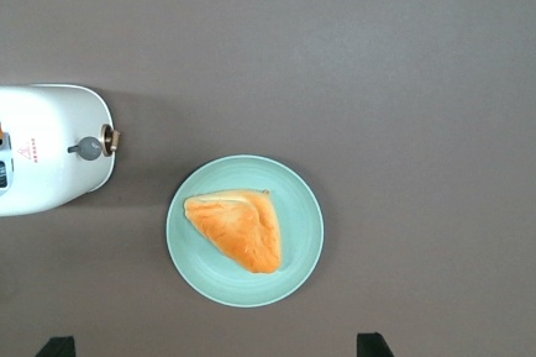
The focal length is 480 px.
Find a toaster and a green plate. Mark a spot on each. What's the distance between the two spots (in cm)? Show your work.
Toaster: pixel (52, 157), depth ≈ 45.4 cm
Green plate: pixel (205, 268), depth ≈ 62.5 cm
Difference across the image ≈ 19.3 cm
Depth difference = 62.5 - 45.4 = 17.1 cm
Straight-line distance = √(difference across the image² + depth difference²) = √(19.3² + 17.1²) = 25.8 cm
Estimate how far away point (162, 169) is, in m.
0.616
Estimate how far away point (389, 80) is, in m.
0.593
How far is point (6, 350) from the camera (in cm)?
65.8
